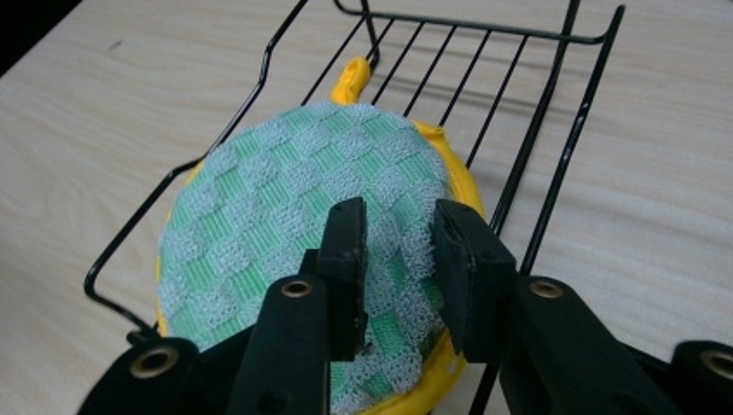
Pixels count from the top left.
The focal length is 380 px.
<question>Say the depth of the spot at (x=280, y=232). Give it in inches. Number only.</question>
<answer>4.6</answer>
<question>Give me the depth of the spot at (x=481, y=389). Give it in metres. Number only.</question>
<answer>0.140</answer>
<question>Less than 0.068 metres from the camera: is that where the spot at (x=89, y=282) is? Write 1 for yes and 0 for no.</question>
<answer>0</answer>
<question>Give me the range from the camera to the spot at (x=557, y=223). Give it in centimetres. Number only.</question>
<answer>16.5</answer>
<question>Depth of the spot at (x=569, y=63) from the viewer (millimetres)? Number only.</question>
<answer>203</answer>
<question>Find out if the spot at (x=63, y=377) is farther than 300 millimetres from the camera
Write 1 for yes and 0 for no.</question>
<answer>0</answer>
